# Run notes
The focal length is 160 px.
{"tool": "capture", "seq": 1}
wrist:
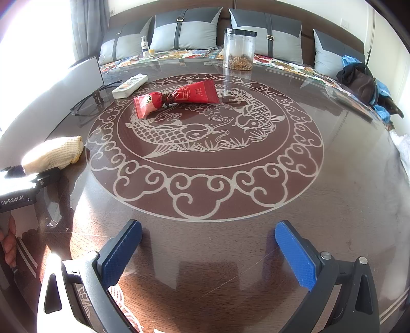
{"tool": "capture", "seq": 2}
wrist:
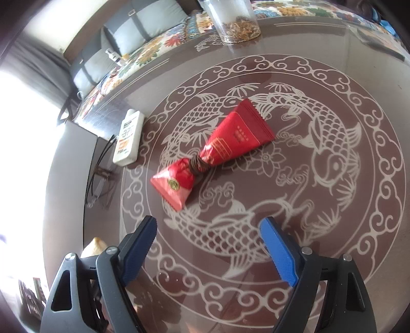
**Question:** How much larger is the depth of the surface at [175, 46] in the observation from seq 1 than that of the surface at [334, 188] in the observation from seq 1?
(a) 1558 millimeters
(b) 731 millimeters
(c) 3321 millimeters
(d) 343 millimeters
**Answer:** b

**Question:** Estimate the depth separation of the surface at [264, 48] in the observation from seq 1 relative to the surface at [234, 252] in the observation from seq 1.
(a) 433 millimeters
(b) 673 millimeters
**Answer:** b

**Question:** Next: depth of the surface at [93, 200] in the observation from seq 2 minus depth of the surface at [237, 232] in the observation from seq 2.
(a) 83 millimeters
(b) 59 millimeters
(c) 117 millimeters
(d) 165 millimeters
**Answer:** c

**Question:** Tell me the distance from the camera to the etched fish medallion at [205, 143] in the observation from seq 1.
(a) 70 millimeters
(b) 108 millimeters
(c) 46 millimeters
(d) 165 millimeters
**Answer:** d

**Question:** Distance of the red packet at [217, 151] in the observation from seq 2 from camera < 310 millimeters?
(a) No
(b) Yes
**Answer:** b

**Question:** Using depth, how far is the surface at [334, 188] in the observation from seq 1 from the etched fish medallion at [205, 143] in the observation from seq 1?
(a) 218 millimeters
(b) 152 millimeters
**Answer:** b

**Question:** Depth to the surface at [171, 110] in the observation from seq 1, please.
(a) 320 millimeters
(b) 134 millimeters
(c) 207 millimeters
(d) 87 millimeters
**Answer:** c

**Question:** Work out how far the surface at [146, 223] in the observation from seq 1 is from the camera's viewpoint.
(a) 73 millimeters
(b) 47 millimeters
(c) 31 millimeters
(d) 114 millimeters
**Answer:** d

